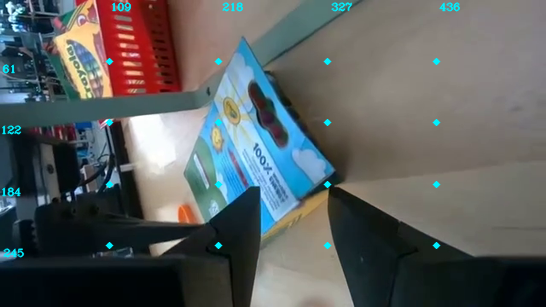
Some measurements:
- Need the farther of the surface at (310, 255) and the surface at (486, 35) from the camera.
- The surface at (310, 255).
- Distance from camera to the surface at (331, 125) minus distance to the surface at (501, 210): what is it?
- About 4.2 cm.
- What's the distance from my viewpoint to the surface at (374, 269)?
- About 7.0 cm.
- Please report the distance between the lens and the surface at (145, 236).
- About 16.0 cm.
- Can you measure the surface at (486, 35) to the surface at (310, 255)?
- About 11.4 cm.
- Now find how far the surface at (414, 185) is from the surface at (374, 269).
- About 3.7 cm.
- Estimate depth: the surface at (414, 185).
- About 9.3 cm.
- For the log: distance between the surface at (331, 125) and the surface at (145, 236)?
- About 12.3 cm.
